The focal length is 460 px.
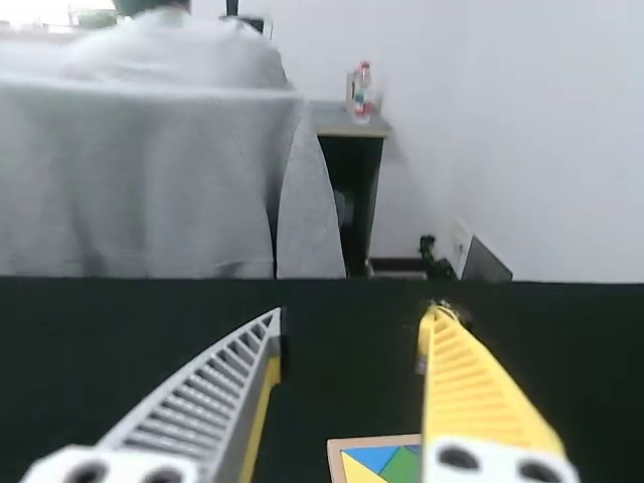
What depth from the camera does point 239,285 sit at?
58.9 centimetres

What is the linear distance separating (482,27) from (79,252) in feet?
5.555

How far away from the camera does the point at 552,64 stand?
1364 mm

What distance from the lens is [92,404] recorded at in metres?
0.409

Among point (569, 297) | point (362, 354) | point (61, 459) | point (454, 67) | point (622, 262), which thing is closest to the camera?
point (61, 459)

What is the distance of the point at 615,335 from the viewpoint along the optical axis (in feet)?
1.700

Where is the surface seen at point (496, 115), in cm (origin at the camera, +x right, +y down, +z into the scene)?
(67.4, -43.9, 167.3)

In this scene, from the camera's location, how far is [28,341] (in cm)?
48.2

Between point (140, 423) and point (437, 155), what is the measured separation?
212.2 cm

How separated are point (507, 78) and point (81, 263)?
59.34 inches

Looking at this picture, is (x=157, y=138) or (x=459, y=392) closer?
(x=459, y=392)

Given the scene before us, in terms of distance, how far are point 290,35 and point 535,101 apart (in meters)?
0.973

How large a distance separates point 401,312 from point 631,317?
27.6 cm

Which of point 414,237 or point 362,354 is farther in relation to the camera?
point 414,237

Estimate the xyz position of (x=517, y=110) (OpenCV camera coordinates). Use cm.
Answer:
(69.3, -42.2, 154.4)

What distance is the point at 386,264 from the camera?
87.25 inches

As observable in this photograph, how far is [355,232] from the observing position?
2177 millimetres

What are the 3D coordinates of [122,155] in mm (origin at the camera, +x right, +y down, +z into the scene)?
(-245, -104, 596)

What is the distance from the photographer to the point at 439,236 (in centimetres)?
220.7

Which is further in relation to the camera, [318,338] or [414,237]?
[414,237]

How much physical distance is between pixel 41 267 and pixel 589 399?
2.192 feet

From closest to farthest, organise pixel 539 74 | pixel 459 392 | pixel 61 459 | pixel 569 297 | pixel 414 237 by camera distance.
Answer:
pixel 61 459 < pixel 459 392 < pixel 569 297 < pixel 539 74 < pixel 414 237

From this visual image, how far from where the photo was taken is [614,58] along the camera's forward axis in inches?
44.42
